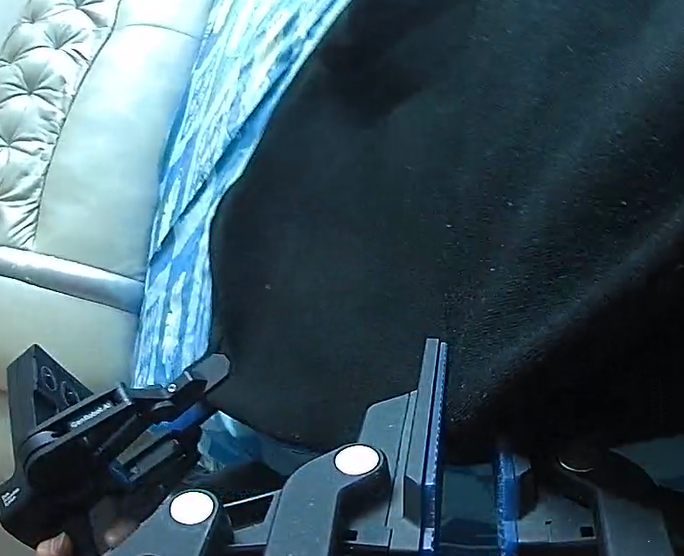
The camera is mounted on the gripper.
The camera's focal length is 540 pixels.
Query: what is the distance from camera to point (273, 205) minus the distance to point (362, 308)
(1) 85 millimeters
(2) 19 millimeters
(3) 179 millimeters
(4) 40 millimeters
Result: (1)
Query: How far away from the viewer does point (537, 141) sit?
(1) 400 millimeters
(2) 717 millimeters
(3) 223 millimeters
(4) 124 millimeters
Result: (4)
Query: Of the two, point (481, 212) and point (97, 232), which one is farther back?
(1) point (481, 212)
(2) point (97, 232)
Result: (2)
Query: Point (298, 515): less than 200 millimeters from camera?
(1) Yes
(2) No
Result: (1)
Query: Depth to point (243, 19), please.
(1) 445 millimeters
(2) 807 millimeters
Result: (2)
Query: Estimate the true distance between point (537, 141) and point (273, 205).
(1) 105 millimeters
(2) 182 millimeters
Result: (2)
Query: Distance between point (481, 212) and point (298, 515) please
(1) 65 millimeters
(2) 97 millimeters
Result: (2)
